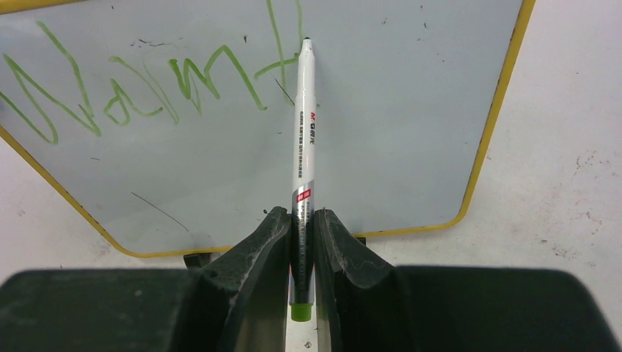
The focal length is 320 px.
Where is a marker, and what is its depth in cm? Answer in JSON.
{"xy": [301, 280], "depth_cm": 12.1}
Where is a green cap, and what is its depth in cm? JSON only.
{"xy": [301, 308], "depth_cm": 11.9}
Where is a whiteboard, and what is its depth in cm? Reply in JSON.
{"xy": [156, 138], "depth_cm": 19.6}
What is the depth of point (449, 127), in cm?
19.4
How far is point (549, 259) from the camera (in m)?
0.27
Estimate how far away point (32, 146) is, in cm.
19.6
